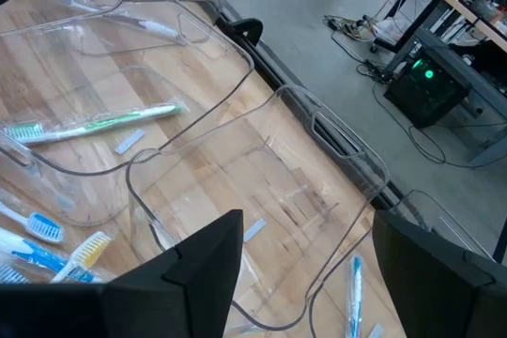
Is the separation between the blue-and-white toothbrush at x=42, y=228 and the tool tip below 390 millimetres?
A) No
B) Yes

B)

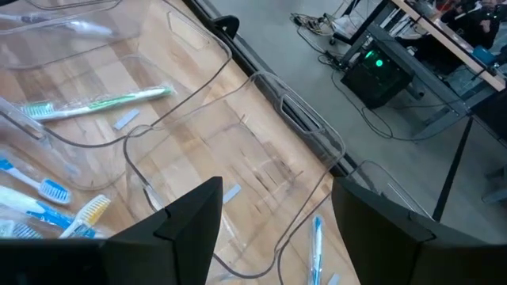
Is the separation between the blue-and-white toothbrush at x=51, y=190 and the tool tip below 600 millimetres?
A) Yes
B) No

A)

